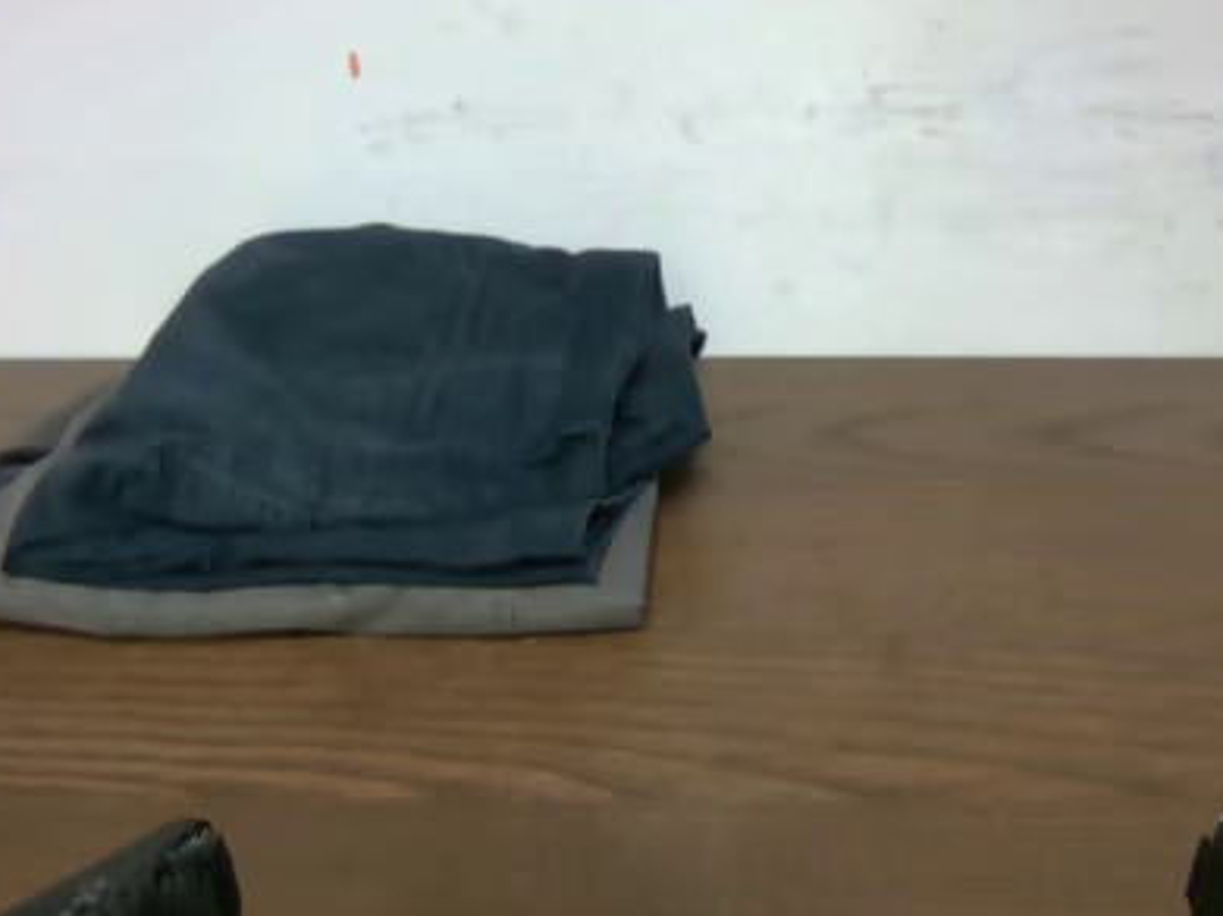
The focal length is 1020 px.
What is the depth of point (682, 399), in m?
0.467
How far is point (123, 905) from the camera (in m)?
0.077
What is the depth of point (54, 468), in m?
0.381
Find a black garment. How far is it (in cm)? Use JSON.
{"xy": [402, 409], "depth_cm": 45.1}
